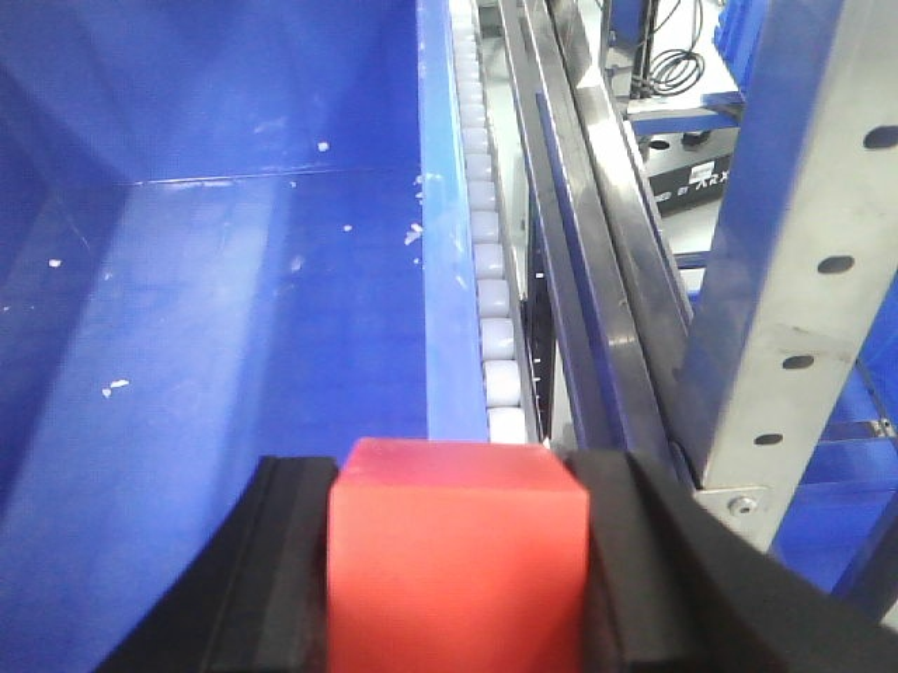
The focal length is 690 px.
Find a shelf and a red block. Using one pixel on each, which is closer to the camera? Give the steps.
Shelf: pixel (494, 327), depth ≈ 35.6 cm
Red block: pixel (456, 562), depth ≈ 8.6 cm
Comparison: 8.6 < 35.6
Closer to the camera: red block
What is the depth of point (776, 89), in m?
0.242
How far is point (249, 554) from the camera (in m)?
0.083
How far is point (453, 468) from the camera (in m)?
0.095
